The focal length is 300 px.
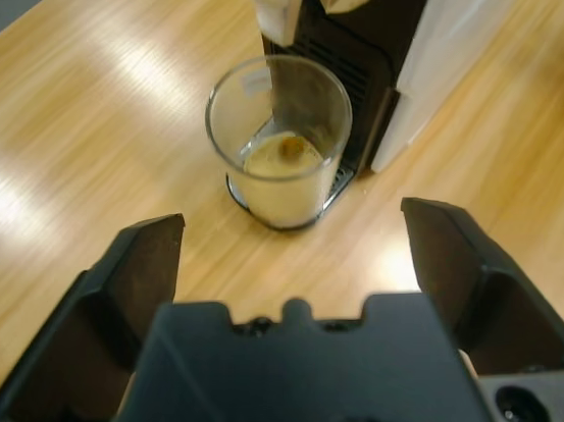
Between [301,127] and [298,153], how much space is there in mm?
17

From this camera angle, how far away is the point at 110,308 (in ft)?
0.240

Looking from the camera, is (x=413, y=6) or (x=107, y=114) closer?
(x=413, y=6)

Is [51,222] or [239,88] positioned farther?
[51,222]

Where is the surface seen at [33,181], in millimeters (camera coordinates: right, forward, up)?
(-219, 272, 25)

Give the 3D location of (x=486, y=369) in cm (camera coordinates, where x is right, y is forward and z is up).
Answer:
(5.3, 7.4, -4.1)

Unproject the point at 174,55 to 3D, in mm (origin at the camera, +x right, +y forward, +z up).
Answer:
(-106, 318, 154)

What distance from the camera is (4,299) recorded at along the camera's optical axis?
0.234m

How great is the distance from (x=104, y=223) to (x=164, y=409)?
0.250m

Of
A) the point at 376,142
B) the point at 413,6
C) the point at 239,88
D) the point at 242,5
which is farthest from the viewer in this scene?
the point at 242,5

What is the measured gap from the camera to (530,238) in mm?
231

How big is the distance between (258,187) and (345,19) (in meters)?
0.085

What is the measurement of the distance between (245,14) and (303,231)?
244 mm

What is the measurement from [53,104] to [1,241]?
0.137 m

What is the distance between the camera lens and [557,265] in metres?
0.222

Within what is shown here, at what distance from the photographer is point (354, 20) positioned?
0.139 m

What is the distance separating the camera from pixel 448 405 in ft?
0.129

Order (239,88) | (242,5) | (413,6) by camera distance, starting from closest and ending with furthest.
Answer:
(413,6) < (239,88) < (242,5)

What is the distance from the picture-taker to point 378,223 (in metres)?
0.243

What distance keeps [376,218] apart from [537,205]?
0.432ft

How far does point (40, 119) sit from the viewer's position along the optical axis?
0.974ft

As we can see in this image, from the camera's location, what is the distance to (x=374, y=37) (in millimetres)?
138

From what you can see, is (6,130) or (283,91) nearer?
(283,91)
